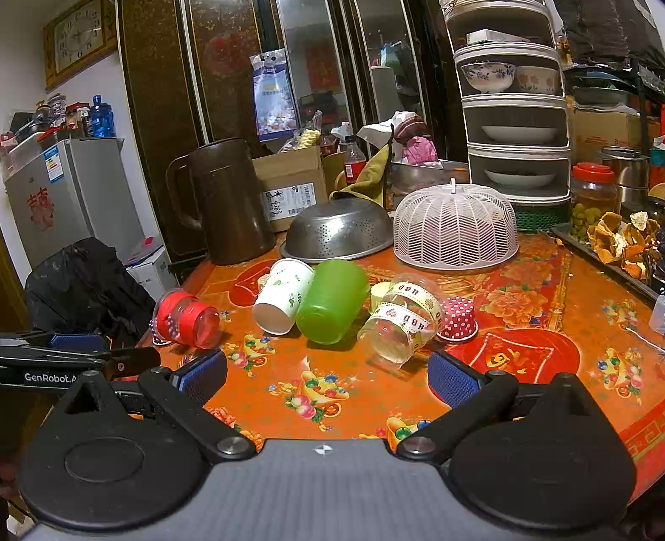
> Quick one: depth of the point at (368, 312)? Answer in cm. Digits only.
38.7
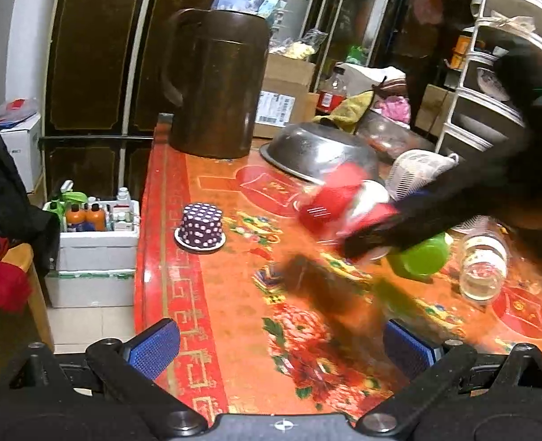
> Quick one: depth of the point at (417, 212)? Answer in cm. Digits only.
17.6
